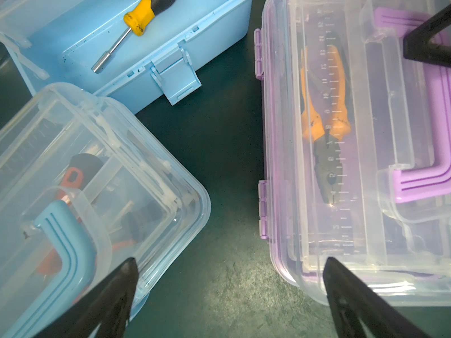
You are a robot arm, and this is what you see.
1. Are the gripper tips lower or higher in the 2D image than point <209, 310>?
In the 2D image, the gripper tips appear higher than point <209, 310>.
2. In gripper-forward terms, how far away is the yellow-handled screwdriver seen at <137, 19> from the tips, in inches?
10 inches.
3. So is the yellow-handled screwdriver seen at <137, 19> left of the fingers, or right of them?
Left.
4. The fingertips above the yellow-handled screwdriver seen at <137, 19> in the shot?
No.
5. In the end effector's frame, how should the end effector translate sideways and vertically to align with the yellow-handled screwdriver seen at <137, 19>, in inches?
Left: 5 inches, up: 5 inches.
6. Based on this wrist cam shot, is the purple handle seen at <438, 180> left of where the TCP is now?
No.
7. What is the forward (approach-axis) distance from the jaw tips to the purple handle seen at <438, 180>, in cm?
4 centimeters.
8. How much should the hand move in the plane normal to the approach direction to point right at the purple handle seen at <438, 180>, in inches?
Right: 5 inches, up: 1 inch.
